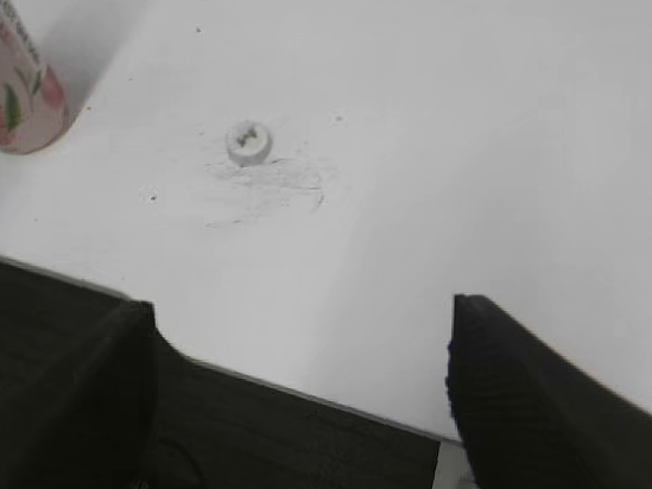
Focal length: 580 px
What's the distance from my viewpoint to pixel [595, 476] in m? -> The distance between the lens and pixel [595, 476] is 0.068 m.
Which one is deeper in the image, pixel [113, 488] or pixel [309, 286]? -> Between pixel [309, 286] and pixel [113, 488], the greater distance from the camera belongs to pixel [309, 286].
How far does pixel [116, 471] lie from the point of view of this shot in m? -> Pixel [116, 471] lies at roughly 0.097 m from the camera.
I want to know how far pixel [309, 286] is from pixel [116, 471]. In m, please. -> The real-world distance between pixel [309, 286] and pixel [116, 471] is approximately 0.266 m.
Give me the depth of pixel [556, 337]. In m, please. -> The scene depth at pixel [556, 337] is 0.347 m.
What's the length of the vector from pixel [595, 476] to pixel [641, 153] in m? -> Pixel [595, 476] and pixel [641, 153] are 0.388 m apart.
